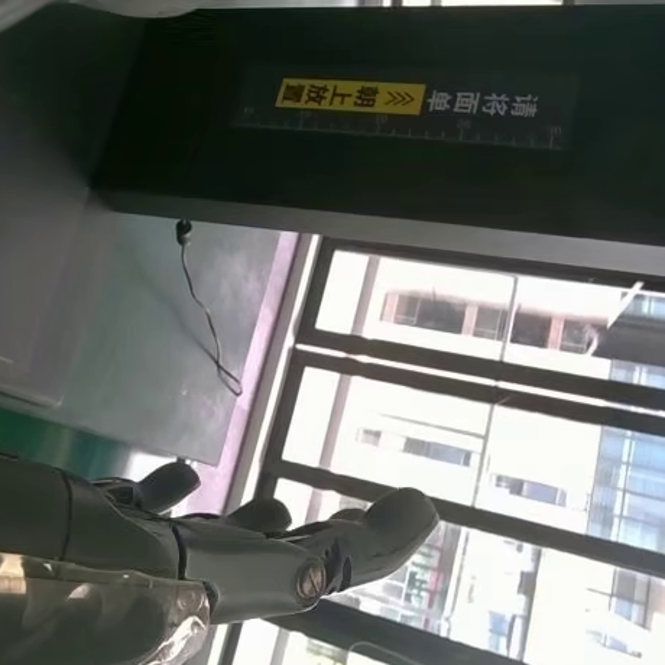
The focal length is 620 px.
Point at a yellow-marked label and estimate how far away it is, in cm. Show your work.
Position in the image: (328, 94)
Endpoints: (278, 93), (423, 99)
Size in pixels = √((423 - 278)² + (99 - 93)²) = 145 px
True size ≈ 4.7 cm
Depth = focal length · true size / size in pixels = 620 · 4.7 / 145 = 20.1 cm
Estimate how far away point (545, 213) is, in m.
0.16
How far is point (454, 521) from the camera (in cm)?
102.6
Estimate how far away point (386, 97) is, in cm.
18.8
